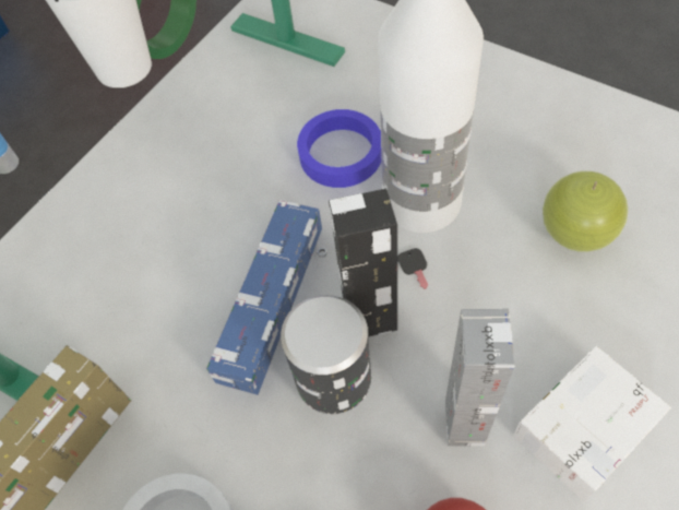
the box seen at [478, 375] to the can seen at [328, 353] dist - 14 centimeters
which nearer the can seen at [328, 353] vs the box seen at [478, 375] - the box
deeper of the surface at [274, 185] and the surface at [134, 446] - the surface at [274, 185]
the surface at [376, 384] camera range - 68 centimeters
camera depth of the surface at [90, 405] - 63 centimeters
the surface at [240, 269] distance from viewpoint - 76 centimeters
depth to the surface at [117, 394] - 66 centimeters
